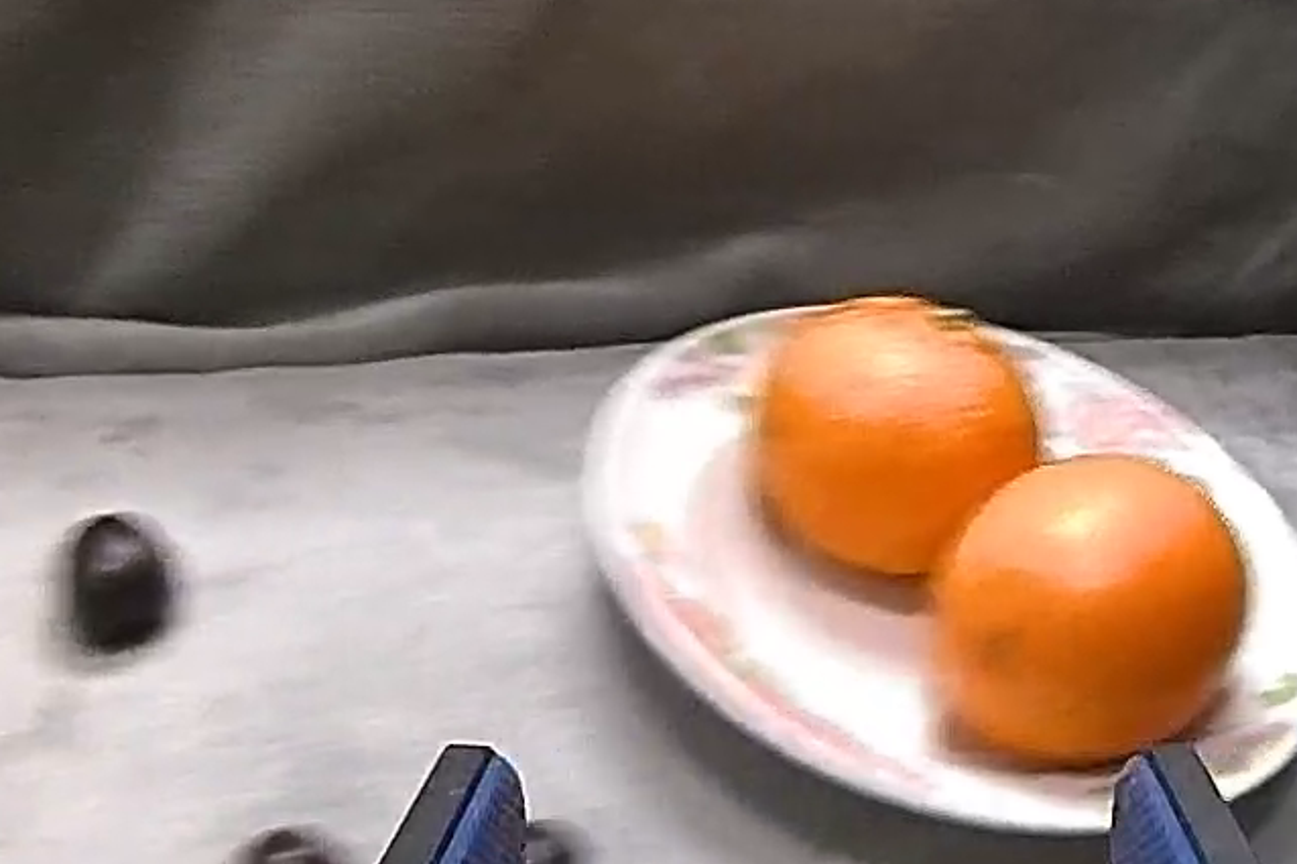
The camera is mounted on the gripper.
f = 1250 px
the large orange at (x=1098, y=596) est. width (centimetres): 6.5
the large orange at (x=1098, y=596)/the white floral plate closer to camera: large orange
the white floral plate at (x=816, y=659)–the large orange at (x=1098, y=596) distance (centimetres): 7.0
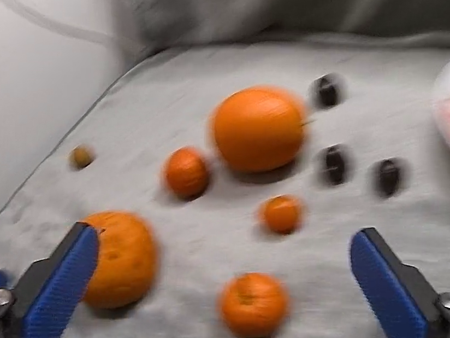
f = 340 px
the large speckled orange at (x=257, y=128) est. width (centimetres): 6.9
